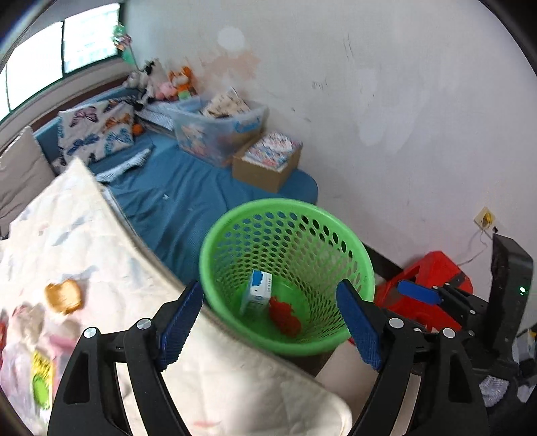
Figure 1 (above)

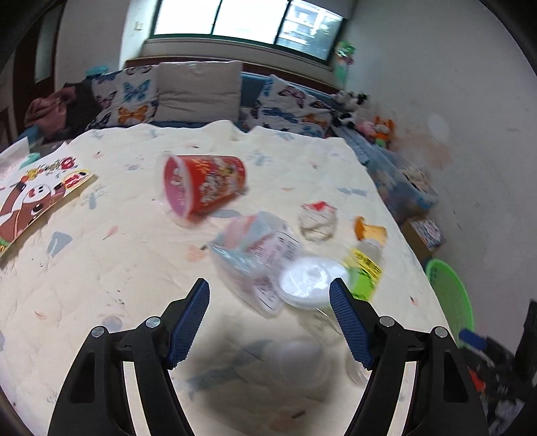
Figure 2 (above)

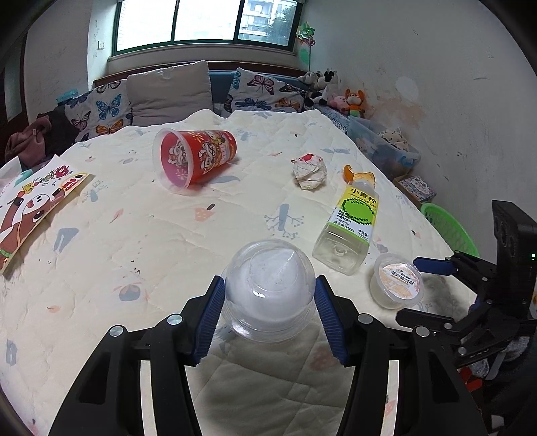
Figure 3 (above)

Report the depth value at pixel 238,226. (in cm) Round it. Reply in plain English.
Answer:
I'd estimate 24 cm.
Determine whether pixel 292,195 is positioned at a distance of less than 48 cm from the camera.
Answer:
Yes
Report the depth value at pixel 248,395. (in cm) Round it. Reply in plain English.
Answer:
Its depth is about 12 cm.
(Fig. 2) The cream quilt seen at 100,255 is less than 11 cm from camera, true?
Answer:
No
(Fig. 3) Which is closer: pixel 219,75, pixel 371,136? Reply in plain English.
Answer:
Pixel 371,136 is in front.
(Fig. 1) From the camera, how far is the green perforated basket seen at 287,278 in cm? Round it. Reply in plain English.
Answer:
Estimated at 52 cm.
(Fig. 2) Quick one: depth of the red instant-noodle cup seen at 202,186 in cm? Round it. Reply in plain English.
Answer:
Roughly 23 cm from the viewpoint.
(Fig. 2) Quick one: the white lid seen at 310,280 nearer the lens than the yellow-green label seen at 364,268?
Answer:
Yes
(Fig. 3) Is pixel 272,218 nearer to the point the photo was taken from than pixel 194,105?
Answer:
Yes
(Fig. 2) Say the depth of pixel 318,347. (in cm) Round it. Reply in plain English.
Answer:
Close to 19 cm.
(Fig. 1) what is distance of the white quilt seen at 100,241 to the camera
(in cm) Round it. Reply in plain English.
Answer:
It's roughly 24 cm from the lens.
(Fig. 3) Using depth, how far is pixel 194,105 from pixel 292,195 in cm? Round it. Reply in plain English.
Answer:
That's roughly 131 cm.
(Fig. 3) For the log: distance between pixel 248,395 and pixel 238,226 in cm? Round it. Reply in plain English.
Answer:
18 cm or so.
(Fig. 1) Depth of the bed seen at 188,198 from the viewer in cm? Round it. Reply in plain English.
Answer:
It's roughly 75 cm from the lens.
